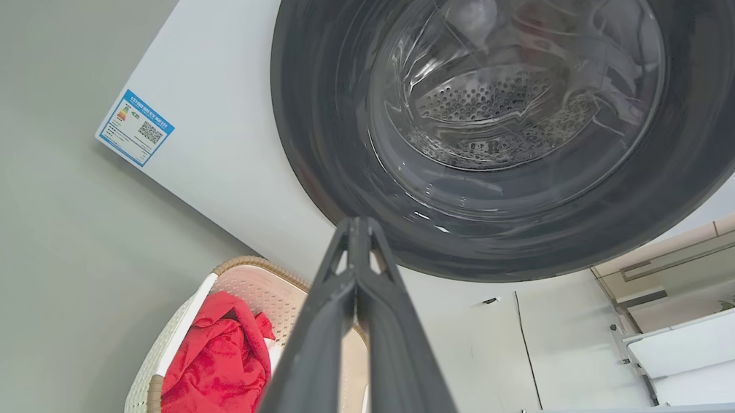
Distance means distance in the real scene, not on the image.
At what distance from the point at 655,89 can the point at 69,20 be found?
741 mm

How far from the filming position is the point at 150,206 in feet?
1.60

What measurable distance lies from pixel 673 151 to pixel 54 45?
2.484ft

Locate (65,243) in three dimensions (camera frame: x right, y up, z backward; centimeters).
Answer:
(-34.8, -4.3, -38.7)

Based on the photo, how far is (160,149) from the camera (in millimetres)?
441

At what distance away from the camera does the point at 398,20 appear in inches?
12.59

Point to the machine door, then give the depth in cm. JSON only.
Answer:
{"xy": [528, 106], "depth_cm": 40.5}

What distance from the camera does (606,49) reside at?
331 millimetres

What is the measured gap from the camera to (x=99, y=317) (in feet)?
1.24

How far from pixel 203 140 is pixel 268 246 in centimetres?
18.5

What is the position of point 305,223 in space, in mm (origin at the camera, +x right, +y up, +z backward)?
(-85, -24, -487)

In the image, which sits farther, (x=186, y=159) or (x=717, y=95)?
(x=186, y=159)

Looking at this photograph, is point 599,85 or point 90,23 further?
point 90,23

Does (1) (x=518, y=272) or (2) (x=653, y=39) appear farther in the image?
(1) (x=518, y=272)

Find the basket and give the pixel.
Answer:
(139, 393)

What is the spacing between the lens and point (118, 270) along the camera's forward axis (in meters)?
0.42

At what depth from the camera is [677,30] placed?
0.28 metres

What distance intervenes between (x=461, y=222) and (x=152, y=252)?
413 millimetres

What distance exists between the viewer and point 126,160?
460mm

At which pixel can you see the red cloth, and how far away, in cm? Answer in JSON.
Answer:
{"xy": [214, 368], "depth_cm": 36.0}
